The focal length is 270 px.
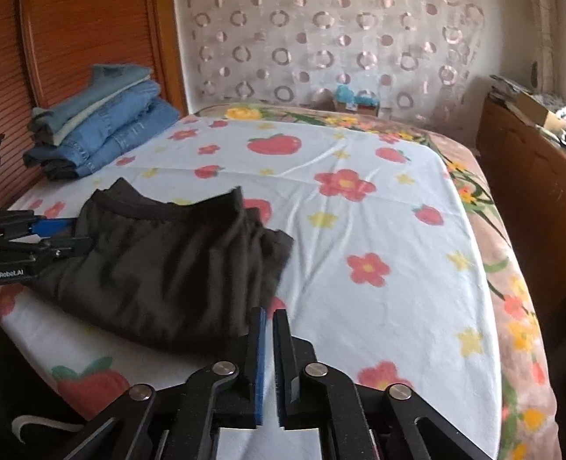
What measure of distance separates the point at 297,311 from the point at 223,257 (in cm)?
6.0

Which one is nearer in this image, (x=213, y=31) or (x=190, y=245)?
(x=190, y=245)

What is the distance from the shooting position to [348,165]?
32.3 centimetres

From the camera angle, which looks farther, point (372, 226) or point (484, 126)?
point (484, 126)

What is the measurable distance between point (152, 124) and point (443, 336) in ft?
1.669

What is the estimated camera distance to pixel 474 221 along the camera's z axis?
0.652 m

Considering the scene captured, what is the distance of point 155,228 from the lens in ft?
0.680

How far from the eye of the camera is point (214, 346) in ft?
0.434

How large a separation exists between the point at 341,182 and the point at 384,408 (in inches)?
10.06

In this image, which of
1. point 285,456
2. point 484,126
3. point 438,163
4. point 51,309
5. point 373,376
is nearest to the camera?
point 285,456

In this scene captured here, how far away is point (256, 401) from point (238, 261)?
11.3 cm

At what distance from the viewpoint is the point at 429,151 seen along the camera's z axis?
37.3cm

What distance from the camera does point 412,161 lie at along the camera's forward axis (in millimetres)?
341

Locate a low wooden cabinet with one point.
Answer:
(537,183)

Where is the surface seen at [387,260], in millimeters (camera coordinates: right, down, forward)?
(84, 23, 204)

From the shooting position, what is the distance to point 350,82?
1753mm

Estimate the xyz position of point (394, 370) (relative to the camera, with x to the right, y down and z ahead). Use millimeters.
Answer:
(68, 82, 136)

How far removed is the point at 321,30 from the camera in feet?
5.055
